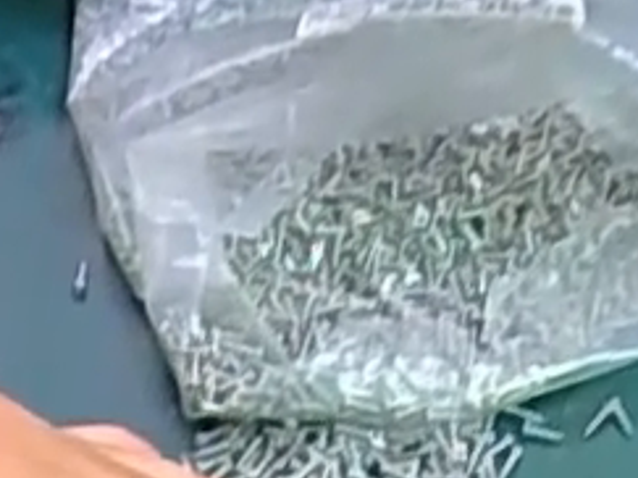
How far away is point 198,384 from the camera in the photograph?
0.317 m

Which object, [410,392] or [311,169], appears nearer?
[410,392]

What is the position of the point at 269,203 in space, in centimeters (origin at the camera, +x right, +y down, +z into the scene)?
(-1.1, -0.8, 35.5)

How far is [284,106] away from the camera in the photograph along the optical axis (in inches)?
13.71

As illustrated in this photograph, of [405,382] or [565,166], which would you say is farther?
[565,166]

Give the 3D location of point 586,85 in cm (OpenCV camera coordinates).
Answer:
(5.9, -3.4, 35.9)

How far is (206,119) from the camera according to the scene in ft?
1.138

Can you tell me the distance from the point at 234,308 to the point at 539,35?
8.5 cm

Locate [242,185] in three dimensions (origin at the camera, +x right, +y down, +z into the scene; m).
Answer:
(-0.017, -0.012, 0.362)

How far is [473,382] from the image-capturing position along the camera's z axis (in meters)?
0.322

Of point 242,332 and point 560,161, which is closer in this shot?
point 242,332

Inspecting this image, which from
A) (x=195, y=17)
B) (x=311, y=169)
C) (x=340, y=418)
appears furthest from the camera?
(x=195, y=17)

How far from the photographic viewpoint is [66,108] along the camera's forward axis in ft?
1.232

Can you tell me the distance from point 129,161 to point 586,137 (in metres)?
0.106

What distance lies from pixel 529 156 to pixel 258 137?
0.065 meters

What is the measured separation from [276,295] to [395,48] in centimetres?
5.7

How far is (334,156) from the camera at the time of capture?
14.31 inches

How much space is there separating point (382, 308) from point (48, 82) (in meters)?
0.112

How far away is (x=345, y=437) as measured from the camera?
0.315 metres

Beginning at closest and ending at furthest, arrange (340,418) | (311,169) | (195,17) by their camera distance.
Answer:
(340,418)
(311,169)
(195,17)

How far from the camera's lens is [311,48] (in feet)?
1.100

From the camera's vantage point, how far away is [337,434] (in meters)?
0.315

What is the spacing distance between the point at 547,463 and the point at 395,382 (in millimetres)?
35
